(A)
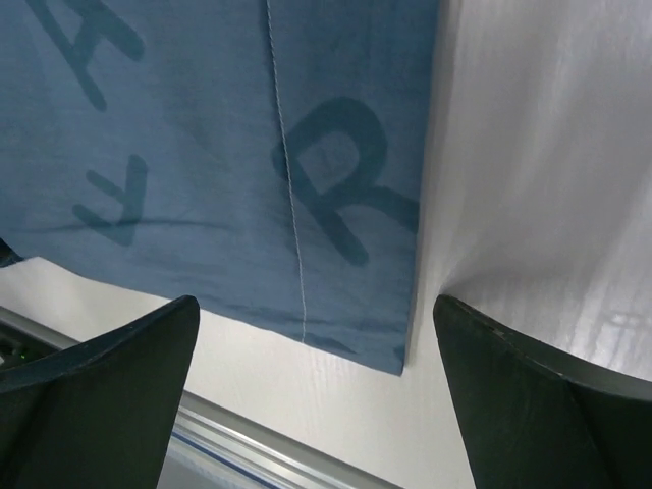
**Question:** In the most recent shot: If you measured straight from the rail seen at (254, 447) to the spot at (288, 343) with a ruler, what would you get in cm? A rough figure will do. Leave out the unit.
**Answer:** 16

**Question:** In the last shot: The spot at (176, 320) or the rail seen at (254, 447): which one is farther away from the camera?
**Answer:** rail seen at (254, 447)

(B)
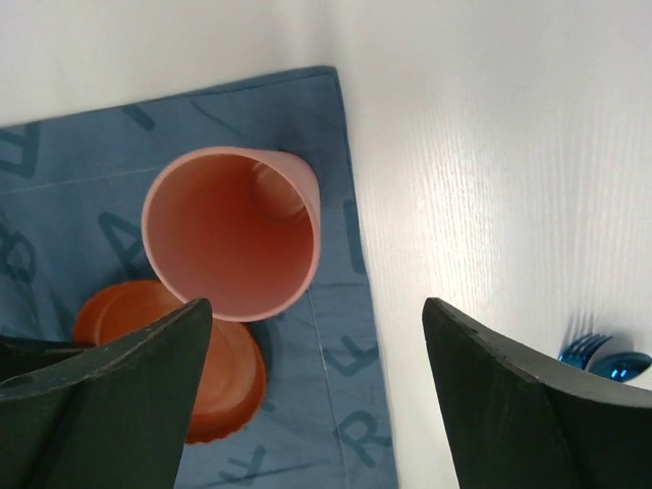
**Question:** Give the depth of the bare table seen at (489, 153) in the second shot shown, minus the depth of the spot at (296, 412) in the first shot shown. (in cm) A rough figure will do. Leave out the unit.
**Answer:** 4

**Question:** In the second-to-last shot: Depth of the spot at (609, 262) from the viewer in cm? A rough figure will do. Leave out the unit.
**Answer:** 11

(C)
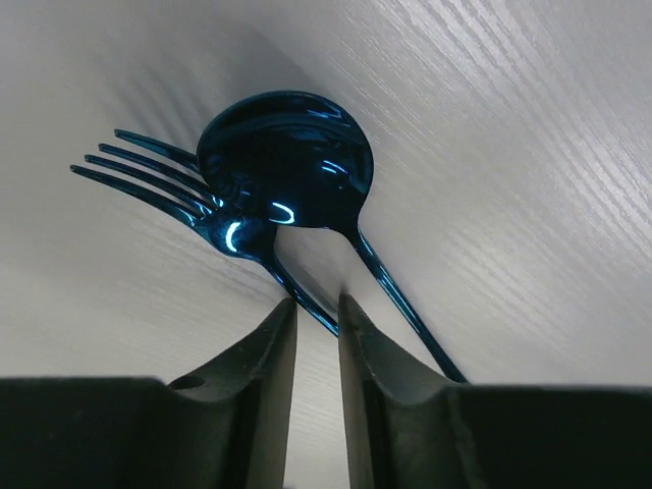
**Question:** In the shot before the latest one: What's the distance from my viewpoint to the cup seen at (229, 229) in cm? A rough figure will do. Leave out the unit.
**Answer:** 27

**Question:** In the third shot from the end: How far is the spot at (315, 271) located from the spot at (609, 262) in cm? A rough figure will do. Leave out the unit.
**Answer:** 10

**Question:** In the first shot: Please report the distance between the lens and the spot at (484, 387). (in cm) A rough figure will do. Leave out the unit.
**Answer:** 11

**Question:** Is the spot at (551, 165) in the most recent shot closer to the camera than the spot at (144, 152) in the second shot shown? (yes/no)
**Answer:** Yes

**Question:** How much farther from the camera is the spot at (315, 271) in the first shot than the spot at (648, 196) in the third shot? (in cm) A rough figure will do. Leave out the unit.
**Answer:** 4

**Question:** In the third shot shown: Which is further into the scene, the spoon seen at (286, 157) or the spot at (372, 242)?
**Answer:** spot at (372, 242)

